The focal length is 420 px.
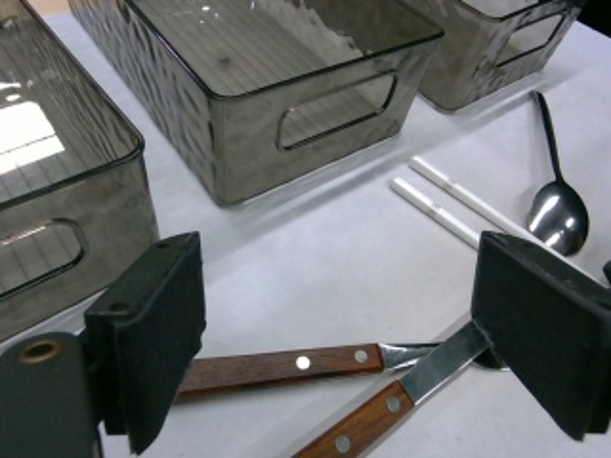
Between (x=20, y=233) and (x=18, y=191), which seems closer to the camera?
(x=20, y=233)

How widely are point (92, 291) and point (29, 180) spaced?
0.087 meters

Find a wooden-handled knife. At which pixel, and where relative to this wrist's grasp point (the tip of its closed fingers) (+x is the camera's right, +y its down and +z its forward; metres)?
[380,405], offset (0.022, 0.067, 0.062)

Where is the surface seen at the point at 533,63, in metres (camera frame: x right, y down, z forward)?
(0.200, -0.145, 0.360)

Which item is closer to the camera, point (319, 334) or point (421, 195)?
point (319, 334)

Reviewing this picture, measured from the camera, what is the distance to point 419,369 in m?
0.189

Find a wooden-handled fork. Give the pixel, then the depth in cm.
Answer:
(285, 367), 18.0 cm

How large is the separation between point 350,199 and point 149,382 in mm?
200

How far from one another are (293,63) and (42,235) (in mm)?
222

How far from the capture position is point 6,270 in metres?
0.194

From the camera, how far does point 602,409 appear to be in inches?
2.60

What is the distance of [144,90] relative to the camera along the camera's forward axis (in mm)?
262

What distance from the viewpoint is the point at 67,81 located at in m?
0.203

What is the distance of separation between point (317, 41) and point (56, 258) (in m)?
0.252

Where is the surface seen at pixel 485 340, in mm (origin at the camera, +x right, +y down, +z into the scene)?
(90, 55, 204)

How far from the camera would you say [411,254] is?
237 millimetres

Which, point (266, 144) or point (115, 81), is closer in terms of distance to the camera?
point (266, 144)

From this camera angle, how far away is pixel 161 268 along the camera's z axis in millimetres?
80

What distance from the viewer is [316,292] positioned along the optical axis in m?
0.214
